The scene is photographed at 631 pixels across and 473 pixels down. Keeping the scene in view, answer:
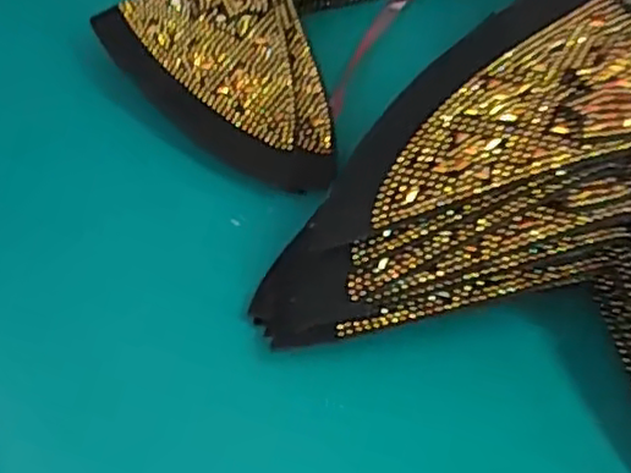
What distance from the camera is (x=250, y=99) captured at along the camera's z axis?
385mm

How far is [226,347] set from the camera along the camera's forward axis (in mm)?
314

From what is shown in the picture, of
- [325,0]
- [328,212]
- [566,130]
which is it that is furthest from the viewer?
[325,0]

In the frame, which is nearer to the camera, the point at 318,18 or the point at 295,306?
the point at 295,306

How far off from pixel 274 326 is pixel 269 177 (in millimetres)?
84

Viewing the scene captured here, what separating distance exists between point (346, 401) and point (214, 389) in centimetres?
5.3

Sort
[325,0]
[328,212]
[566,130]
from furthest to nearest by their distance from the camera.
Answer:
[325,0], [328,212], [566,130]

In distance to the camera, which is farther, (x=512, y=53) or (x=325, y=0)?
(x=325, y=0)

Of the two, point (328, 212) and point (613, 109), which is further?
point (328, 212)

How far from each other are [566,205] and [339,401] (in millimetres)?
115

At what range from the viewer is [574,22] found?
0.318 m

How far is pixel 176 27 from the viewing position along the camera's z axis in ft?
1.348

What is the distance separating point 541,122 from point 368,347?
108 mm

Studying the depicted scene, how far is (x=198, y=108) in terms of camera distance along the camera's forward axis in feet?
1.269

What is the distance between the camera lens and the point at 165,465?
0.294 meters

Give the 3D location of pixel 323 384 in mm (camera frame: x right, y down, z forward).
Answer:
(3, 59, 306)

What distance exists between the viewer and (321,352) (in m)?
0.307

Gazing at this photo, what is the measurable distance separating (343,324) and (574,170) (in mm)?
102

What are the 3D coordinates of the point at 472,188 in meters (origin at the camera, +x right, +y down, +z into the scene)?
(0.057, -0.017, 0.285)

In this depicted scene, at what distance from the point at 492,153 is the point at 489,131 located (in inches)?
0.41

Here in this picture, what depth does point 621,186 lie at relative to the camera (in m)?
0.278

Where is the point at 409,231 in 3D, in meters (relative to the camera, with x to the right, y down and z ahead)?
(0.035, -0.002, 0.292)

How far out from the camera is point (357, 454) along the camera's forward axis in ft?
0.991
